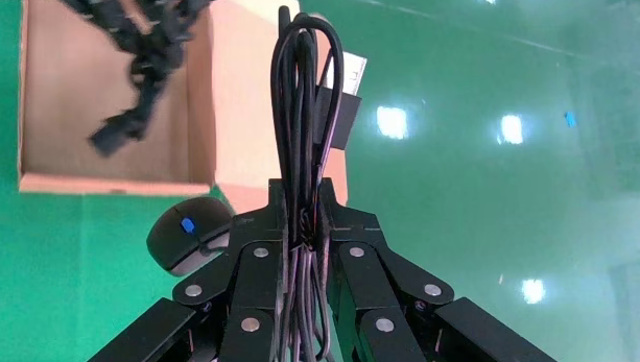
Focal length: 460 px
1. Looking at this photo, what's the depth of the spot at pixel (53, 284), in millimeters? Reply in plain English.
The spot at pixel (53, 284) has a depth from the camera of 398 millimeters.
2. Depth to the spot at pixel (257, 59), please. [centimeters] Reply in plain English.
In this image, the depth of the spot at pixel (257, 59) is roughly 53.3 centimeters.
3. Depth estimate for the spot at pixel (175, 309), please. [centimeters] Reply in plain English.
Along the camera's viewing axis, the spot at pixel (175, 309) is 9.2 centimeters out.
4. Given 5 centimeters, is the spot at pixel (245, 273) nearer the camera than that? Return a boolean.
false
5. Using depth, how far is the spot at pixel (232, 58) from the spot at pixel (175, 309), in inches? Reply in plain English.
The segment joining the spot at pixel (232, 58) and the spot at pixel (175, 309) has a length of 17.7 inches.
